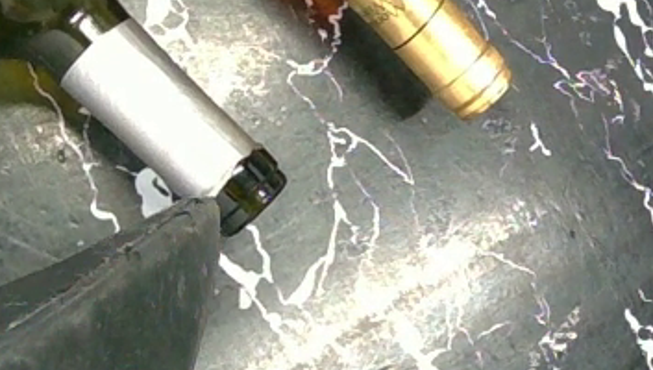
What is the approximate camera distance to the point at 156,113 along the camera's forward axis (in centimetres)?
24.5

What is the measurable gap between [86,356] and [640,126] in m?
0.312

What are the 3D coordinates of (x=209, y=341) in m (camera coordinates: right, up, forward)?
(-0.040, -0.055, 0.303)

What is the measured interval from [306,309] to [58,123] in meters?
0.111

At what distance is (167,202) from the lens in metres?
0.303

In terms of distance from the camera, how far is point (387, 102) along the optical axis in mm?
327

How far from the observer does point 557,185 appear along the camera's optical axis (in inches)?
13.60

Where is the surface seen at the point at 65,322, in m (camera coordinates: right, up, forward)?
(-0.030, -0.016, 0.101)

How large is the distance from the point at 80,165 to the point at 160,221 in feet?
0.559

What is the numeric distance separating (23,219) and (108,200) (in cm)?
2.7

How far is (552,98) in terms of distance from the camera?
348mm

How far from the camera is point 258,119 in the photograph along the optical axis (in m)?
0.313

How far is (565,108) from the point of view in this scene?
1.144ft

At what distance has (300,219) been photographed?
315mm

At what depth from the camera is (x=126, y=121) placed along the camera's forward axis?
0.245m

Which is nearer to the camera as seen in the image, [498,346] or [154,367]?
[154,367]

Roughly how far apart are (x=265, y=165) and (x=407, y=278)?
3.89 inches

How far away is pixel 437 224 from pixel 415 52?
7.9cm

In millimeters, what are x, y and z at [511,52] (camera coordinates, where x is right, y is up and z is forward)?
(82, 58, 344)
